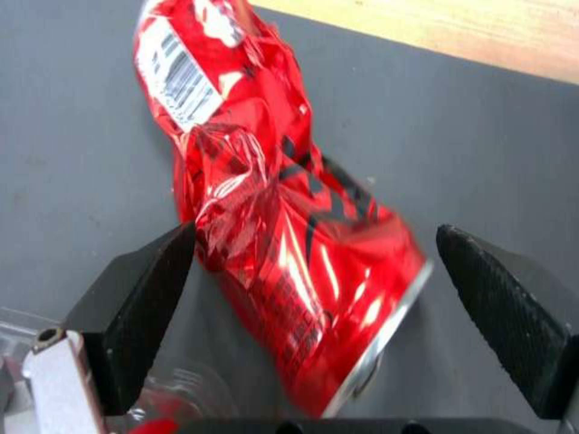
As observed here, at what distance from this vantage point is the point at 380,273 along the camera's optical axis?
0.09 meters

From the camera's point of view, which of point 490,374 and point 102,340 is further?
point 490,374

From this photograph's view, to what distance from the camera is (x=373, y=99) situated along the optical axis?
176 mm

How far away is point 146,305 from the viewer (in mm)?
83

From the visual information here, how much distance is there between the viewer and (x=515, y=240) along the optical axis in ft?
0.48

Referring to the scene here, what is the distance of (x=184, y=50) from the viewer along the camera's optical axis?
0.385 feet

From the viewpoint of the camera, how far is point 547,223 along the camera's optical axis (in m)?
0.15

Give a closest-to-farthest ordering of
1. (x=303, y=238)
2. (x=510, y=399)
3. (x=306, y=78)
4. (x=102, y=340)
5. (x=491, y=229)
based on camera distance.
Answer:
(x=102, y=340), (x=303, y=238), (x=510, y=399), (x=491, y=229), (x=306, y=78)

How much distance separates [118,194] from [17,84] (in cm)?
8.6

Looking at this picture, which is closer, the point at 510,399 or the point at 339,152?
the point at 510,399

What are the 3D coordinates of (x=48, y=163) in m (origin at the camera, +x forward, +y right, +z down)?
(0.144, -0.121, -0.020)

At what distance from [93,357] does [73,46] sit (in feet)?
0.56

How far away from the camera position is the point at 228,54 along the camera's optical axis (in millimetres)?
118

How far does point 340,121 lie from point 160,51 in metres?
0.10

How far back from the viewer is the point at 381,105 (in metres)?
0.17

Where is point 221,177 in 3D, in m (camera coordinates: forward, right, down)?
(0.110, -0.026, -0.011)

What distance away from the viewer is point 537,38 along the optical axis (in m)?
0.21

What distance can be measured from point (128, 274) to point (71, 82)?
13.3cm

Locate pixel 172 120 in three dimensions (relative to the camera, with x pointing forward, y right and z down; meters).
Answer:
(0.119, -0.049, -0.029)

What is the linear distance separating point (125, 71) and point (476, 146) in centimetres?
20.7

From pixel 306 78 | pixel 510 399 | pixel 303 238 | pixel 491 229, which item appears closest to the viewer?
pixel 303 238

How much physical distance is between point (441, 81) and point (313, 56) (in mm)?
82
